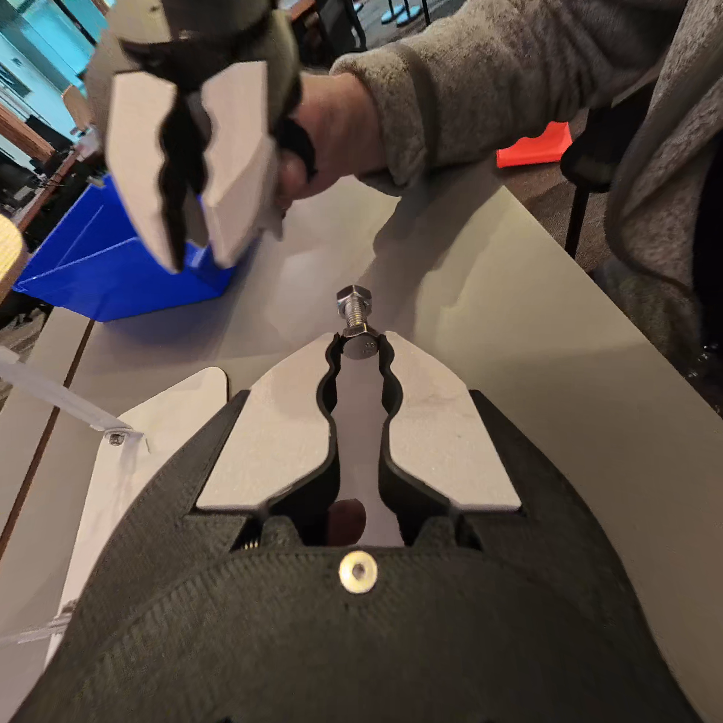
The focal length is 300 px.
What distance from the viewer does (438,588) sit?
0.05 m

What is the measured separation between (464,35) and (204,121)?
221mm

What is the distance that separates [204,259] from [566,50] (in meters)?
0.36

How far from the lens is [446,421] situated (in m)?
0.08

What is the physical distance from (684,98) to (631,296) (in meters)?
0.15

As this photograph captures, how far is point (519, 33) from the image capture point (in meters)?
0.23

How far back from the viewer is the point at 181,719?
0.119ft

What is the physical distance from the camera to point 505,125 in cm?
26.8

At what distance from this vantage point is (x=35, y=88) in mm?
4059

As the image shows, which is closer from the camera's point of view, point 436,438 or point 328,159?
point 436,438

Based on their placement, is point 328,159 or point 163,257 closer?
point 163,257

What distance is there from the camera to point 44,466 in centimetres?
35.2

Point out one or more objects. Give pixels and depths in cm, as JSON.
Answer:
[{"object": "grey sleeve", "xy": [489, 90], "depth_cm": 24.6}, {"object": "steel bolt", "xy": [355, 313], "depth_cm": 13.6}]

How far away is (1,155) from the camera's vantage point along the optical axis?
242.2cm

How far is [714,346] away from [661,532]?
13.2 cm

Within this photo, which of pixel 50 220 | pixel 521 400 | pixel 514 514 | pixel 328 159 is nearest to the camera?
pixel 514 514

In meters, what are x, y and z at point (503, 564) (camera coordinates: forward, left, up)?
(0.050, -0.023, -0.033)

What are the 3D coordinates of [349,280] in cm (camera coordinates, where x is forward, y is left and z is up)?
(28.7, 1.1, 7.7)
